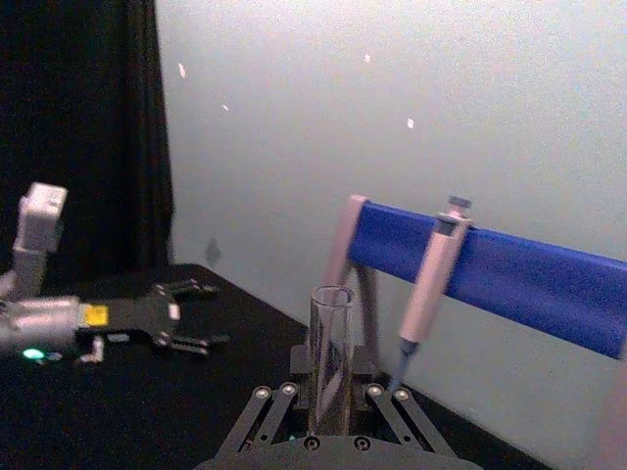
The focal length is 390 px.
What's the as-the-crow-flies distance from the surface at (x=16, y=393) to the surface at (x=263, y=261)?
Roughly 43.2 cm.
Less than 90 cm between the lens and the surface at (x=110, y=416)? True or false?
True
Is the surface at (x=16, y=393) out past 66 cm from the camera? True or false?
False
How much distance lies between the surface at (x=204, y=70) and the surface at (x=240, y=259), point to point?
It's about 41.6 cm.
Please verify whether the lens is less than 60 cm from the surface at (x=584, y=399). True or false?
True
